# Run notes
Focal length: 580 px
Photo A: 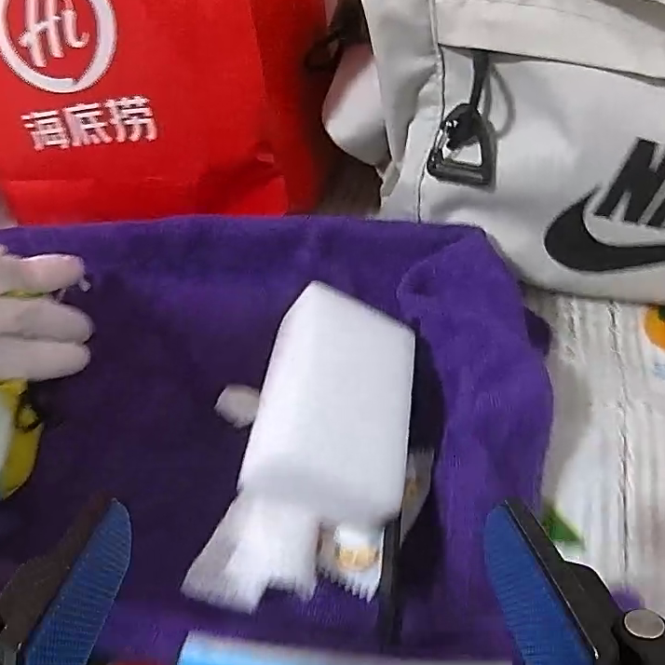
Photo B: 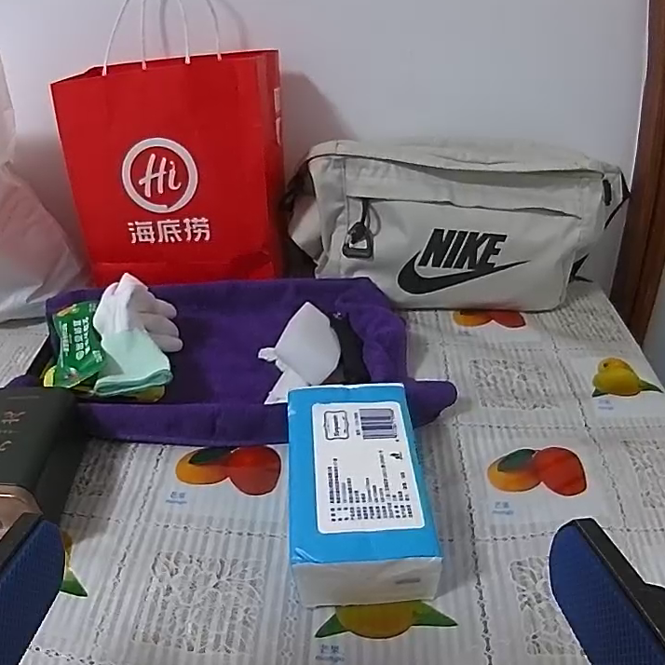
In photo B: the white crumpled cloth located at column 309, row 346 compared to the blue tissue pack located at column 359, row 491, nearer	the blue tissue pack
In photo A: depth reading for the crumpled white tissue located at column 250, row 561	194 millimeters
